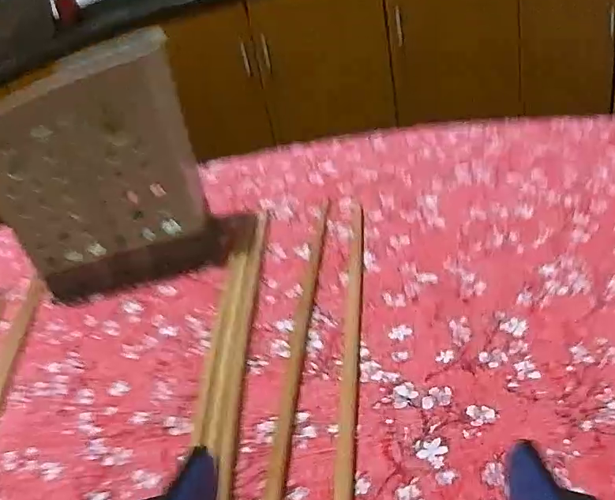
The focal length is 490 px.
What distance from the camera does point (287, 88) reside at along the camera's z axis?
1377mm

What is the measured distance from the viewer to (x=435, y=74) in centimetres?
138.1

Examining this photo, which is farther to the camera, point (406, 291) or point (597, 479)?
point (406, 291)

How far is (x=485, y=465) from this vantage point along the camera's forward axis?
0.161 metres

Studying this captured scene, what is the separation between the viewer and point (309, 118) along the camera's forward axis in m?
1.434

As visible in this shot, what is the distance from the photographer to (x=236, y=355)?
23.1cm

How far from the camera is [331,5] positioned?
4.096ft

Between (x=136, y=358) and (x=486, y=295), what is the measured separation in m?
0.189

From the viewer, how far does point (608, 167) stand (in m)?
0.334

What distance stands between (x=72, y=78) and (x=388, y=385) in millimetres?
224

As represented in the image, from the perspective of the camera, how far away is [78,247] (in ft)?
0.966

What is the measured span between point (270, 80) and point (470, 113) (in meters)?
0.631

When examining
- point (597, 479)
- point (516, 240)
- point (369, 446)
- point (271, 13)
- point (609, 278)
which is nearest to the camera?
point (597, 479)

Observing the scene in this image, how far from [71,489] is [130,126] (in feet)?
0.615

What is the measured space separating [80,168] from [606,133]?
1.407ft

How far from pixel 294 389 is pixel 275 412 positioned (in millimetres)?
14

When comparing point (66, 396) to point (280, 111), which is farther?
point (280, 111)

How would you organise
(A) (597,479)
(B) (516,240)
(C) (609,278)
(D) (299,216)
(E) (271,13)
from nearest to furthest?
1. (A) (597,479)
2. (C) (609,278)
3. (B) (516,240)
4. (D) (299,216)
5. (E) (271,13)

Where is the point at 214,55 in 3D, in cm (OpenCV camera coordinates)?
(-27.2, -55.6, 129.8)

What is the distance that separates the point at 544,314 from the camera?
218 millimetres

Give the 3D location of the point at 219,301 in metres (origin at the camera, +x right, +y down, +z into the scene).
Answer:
(-0.051, 0.028, 0.274)

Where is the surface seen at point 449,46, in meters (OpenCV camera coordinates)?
(0.402, -0.623, 1.329)

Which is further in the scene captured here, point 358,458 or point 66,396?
point 66,396
